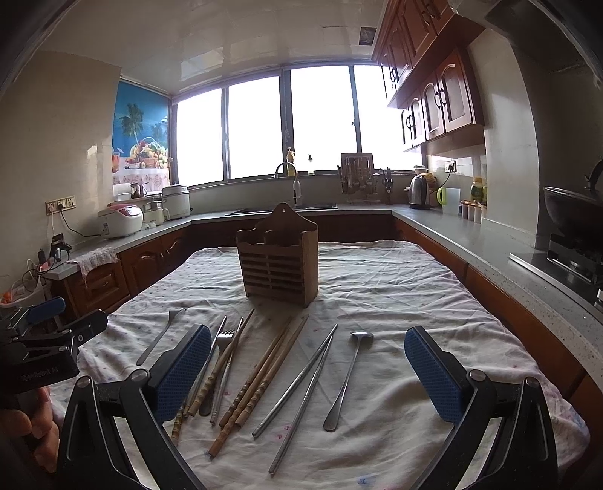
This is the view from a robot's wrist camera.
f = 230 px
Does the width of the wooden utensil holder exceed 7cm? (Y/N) Y.
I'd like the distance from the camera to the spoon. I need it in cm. Close to 24.9cm.
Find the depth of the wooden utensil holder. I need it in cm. That's 41.5cm.
